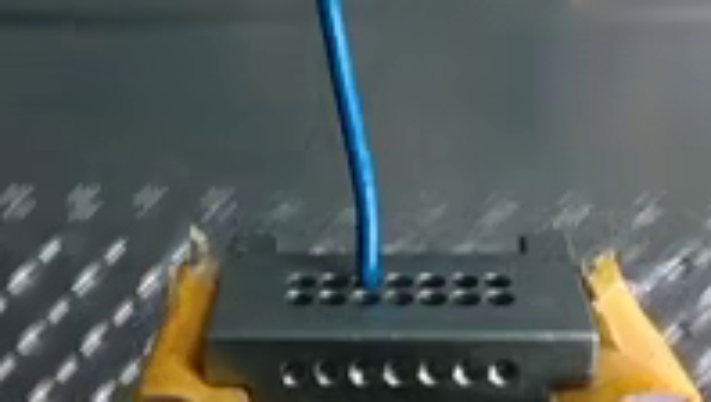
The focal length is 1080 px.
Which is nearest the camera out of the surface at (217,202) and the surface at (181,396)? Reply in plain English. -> Of the surface at (217,202) and the surface at (181,396), the one in front from the camera's view is the surface at (181,396).
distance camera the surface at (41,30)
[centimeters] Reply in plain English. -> The distance from the camera to the surface at (41,30) is 29.9 centimetres.
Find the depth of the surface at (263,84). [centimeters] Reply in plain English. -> The photo places the surface at (263,84) at a depth of 29.4 centimetres.
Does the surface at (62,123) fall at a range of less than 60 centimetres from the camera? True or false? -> true
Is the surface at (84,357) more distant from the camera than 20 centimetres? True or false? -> true
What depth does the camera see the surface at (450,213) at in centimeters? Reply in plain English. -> Relative to the camera, the surface at (450,213) sits at a depth of 29.9 centimetres.
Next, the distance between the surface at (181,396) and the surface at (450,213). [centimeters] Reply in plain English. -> The distance of the surface at (181,396) from the surface at (450,213) is about 19.0 centimetres.
